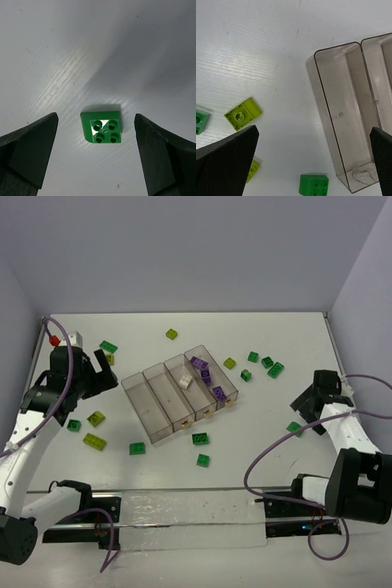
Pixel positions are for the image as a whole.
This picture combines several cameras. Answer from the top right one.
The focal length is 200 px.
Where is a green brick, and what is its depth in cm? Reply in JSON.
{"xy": [313, 185], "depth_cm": 33.5}
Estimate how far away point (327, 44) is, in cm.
35.6
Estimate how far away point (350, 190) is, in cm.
31.2
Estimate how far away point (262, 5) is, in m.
0.32
